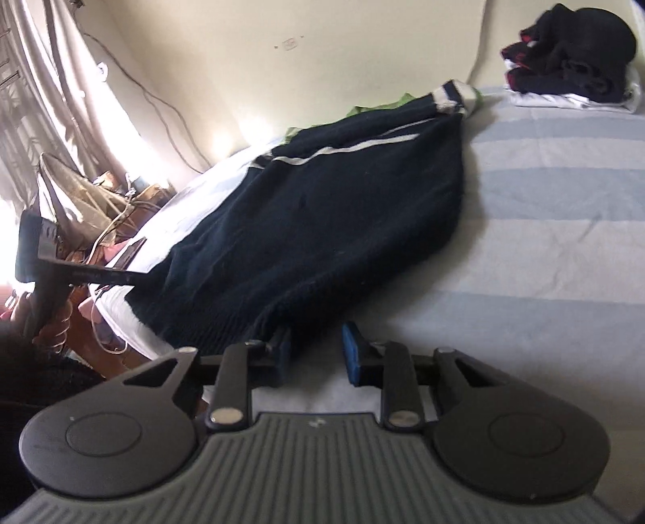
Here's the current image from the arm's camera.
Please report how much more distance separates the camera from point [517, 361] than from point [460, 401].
about 4.5 centimetres
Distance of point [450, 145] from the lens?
about 24.7 centimetres
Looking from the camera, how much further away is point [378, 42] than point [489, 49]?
about 10.0 centimetres
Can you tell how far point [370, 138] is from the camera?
about 36.9 centimetres
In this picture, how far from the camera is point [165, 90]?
about 81.3 centimetres
